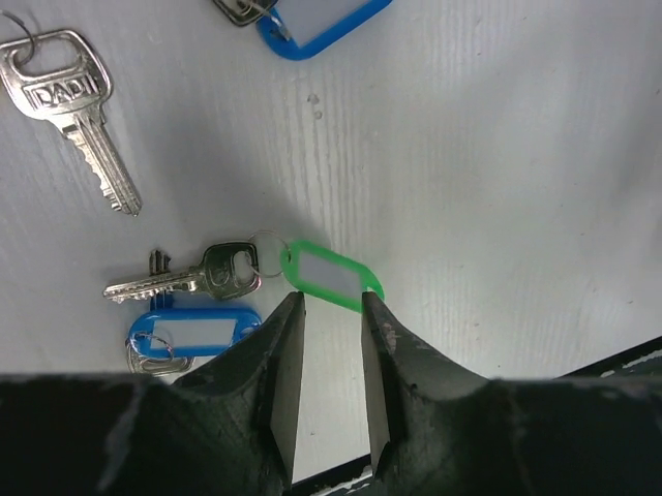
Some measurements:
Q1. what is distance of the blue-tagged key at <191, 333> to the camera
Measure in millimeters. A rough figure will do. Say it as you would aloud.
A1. one hundred forty-nine millimetres

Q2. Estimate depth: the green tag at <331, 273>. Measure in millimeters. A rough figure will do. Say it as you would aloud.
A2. one hundred fifty-five millimetres

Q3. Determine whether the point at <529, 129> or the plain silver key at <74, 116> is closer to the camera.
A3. the plain silver key at <74, 116>

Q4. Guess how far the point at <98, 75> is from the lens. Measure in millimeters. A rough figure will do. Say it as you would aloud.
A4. one hundred eleven millimetres

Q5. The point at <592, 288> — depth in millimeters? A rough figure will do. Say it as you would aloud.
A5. two hundred thirty millimetres

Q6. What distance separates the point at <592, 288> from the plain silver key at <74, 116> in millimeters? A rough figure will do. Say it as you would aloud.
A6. two hundred fifty-eight millimetres

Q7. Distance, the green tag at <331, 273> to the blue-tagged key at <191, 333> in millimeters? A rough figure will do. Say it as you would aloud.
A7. fifty-seven millimetres

